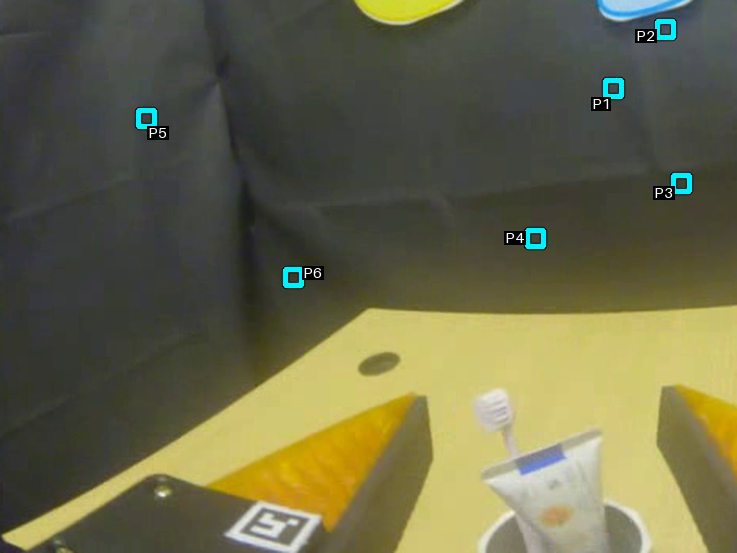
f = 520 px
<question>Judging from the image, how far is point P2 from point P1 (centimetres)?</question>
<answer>That's roughly 8.8 centimeters.</answer>
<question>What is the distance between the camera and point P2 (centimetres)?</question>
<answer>It's roughly 34.8 centimeters from the lens.</answer>
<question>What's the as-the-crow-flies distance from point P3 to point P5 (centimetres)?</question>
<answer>They're about 87.9 centimeters apart.</answer>
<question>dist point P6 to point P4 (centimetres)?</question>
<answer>~56.9 centimeters</answer>
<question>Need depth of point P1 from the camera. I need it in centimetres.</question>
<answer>I'd estimate 41.6 centimeters.</answer>
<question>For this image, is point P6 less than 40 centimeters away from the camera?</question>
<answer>no</answer>
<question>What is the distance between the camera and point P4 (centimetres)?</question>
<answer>About 57.1 centimeters.</answer>
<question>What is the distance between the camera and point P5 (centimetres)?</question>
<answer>Looks like 84.4 centimeters.</answer>
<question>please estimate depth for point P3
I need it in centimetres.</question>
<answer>41.2 centimeters, roughly.</answer>
